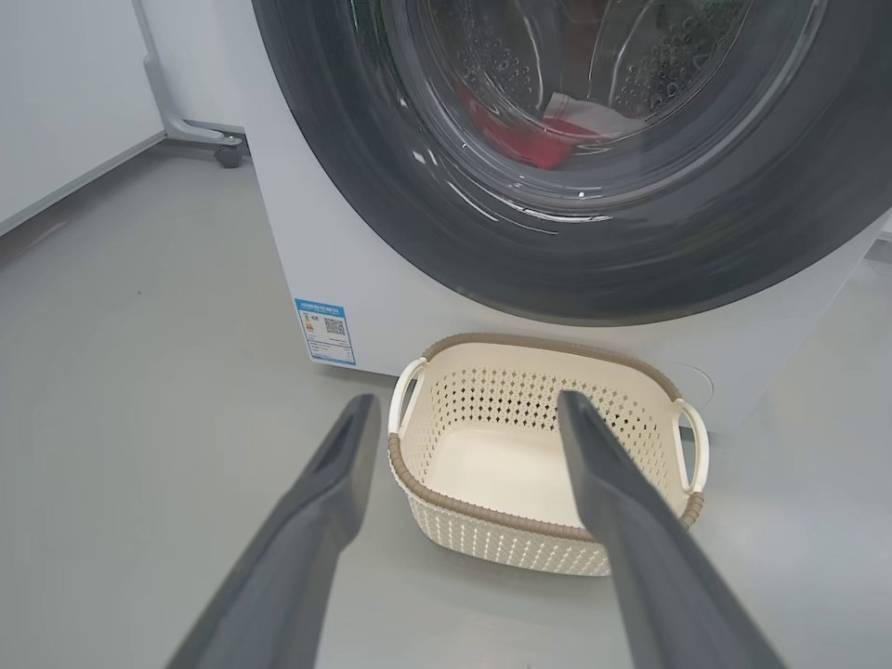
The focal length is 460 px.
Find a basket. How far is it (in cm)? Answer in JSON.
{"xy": [476, 456], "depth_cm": 57.3}
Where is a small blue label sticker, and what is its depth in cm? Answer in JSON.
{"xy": [323, 317], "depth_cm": 58.5}
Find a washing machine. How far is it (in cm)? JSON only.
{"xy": [599, 173], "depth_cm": 42.5}
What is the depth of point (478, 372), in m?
0.550
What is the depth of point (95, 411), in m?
0.598
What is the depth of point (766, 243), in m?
0.365
